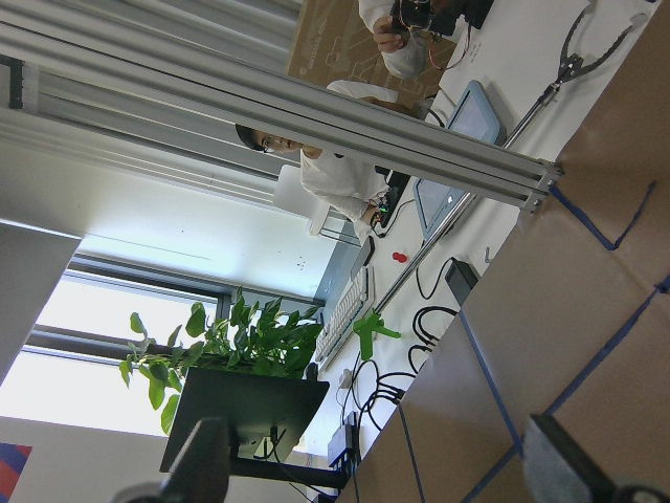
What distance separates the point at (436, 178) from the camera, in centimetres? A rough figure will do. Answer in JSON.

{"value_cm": 59}

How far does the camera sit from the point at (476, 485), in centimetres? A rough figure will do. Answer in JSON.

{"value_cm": 64}

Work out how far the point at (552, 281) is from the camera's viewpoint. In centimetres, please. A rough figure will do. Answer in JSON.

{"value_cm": 59}

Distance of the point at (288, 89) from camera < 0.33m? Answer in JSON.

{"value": false}

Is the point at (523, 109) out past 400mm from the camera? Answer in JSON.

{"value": true}

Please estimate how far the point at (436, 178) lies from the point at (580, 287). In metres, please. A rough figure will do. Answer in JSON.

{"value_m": 0.21}

